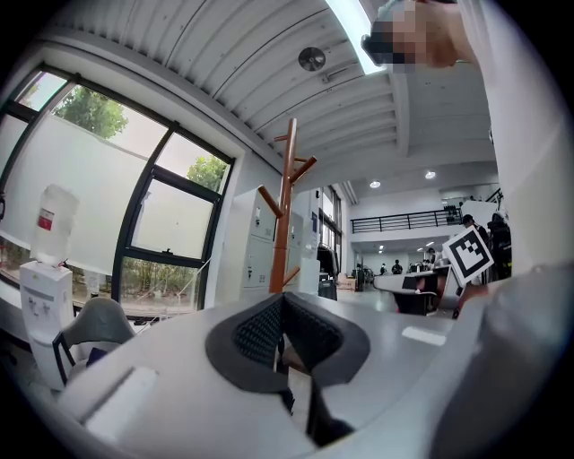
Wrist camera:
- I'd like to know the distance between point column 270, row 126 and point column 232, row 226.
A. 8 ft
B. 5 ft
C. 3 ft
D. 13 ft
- B
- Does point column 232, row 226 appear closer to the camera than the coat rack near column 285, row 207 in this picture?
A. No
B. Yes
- A
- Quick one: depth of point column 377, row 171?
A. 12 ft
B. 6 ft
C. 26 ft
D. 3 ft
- B
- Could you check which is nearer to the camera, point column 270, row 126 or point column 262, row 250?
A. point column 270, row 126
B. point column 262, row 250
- B
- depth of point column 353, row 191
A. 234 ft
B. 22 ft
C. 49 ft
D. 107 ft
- B
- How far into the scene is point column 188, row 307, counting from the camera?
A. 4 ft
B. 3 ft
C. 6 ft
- A
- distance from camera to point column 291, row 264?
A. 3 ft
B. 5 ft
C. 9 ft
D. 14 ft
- B
